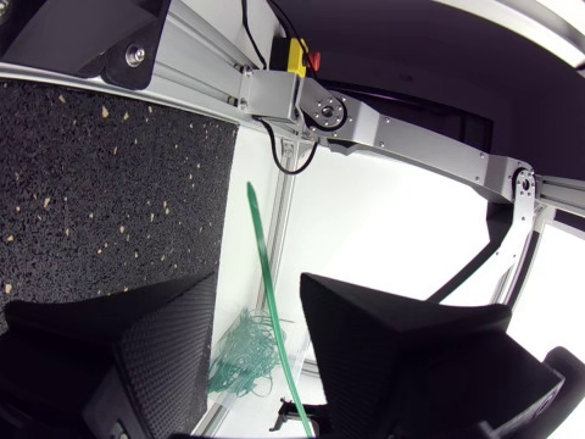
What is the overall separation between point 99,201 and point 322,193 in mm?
637

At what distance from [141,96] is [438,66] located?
2.831 meters

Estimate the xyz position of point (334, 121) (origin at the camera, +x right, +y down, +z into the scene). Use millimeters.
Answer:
(49, -110, 297)

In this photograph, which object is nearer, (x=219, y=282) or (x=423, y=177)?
(x=219, y=282)

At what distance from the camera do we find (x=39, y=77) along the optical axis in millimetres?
81

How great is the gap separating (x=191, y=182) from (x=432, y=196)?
0.650 meters

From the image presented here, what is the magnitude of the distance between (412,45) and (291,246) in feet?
6.940

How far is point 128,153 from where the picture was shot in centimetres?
17.5

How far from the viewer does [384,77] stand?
2458 mm

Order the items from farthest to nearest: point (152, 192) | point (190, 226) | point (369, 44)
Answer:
point (369, 44)
point (190, 226)
point (152, 192)

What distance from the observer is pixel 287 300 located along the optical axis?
0.839m

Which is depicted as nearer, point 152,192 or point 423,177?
point 152,192

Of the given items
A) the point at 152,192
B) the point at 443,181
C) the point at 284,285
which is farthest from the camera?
the point at 284,285

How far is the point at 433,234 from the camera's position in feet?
2.358

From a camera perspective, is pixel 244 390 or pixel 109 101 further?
pixel 244 390

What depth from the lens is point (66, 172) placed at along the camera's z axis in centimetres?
12.3

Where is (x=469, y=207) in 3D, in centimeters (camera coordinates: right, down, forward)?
(51.4, -2.6, 68.2)

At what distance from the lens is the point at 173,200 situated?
252 millimetres

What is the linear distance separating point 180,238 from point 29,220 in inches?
7.22

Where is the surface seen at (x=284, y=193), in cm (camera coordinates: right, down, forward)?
(-2.1, -7.0, 73.6)

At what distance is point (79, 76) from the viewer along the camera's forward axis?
89 mm

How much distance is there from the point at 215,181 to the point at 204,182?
0.030 m

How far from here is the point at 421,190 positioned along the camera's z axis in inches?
27.63
